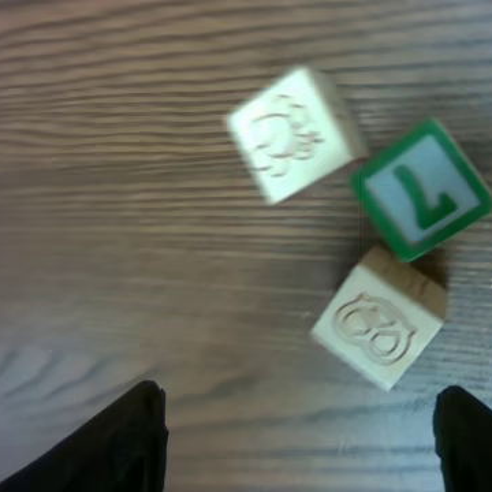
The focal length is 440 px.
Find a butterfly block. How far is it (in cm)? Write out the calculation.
Position in the image: (383, 320)
Endpoints: (349, 365), (415, 271)
Apparent span = √((415 − 349)² + (365 − 271)²) = 115 px
Actual span ≈ 3.7 cm
Depth = focal length × actual span / apparent span = 440 × 3.7 / 115 = 14.2 cm
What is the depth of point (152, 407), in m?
0.083
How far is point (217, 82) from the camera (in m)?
0.164
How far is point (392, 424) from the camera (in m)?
0.169
